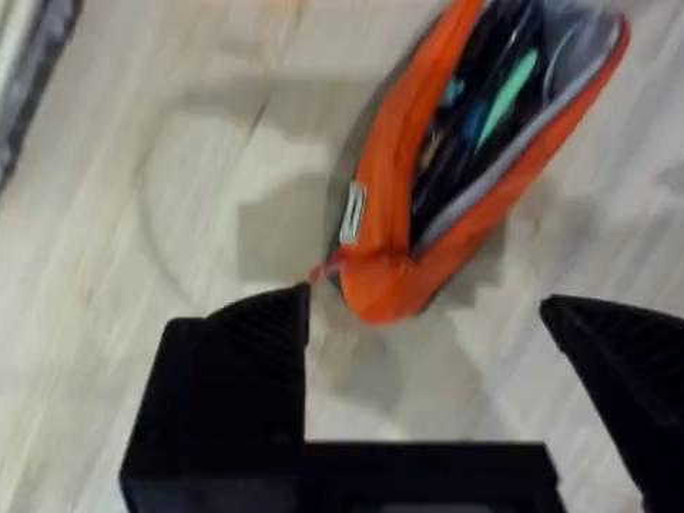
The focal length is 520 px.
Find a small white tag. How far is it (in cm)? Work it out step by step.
Pixel: (354, 211)
Edges: (346, 244), (360, 185)
Size in the image = √((360 − 346)² + (244 − 185)²) = 61 px
Actual size ≈ 3.8 cm
Depth = focal length × actual size ÷ size in the image = 520 × 3.8 ÷ 61 = 32.4 cm
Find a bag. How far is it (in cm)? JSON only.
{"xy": [405, 248], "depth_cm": 27.6}
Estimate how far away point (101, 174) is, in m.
0.36
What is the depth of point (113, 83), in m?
0.35
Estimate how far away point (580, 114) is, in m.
0.28
